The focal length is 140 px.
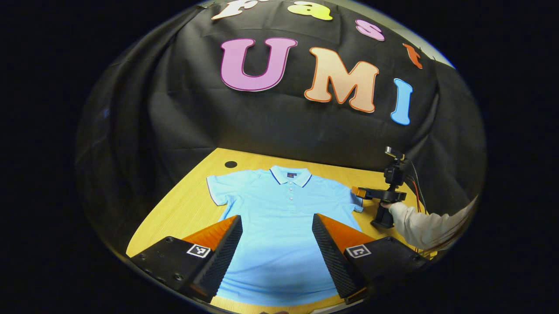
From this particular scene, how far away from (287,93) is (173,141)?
610mm

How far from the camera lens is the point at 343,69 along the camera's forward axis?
1.305 ft

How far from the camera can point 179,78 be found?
0.42 m

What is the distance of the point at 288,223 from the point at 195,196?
28.0 centimetres

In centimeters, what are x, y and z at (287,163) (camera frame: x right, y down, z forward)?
(3.4, 1.4, 61.0)

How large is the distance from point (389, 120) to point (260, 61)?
63.8cm

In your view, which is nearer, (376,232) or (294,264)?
(294,264)

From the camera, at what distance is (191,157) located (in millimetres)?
619

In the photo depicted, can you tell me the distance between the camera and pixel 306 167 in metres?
0.60

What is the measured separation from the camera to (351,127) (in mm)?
531

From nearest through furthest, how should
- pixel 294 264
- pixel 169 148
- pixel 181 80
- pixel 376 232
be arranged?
pixel 294 264
pixel 376 232
pixel 181 80
pixel 169 148

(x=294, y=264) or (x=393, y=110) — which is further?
(x=393, y=110)

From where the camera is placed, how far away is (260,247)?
250 mm

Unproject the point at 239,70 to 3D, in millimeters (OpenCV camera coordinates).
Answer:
(-165, -413, 435)

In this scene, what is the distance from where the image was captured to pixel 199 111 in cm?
53.4

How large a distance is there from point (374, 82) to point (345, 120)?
0.837ft

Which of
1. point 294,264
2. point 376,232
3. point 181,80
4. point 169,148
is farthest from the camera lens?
point 169,148

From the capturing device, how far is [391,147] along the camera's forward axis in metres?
0.55

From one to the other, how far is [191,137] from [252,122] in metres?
0.32

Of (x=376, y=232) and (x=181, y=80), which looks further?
(x=181, y=80)

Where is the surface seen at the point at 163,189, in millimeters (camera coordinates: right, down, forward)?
(-774, 216, 666)

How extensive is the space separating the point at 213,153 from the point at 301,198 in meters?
0.45

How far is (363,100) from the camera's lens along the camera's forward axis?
1.502 ft
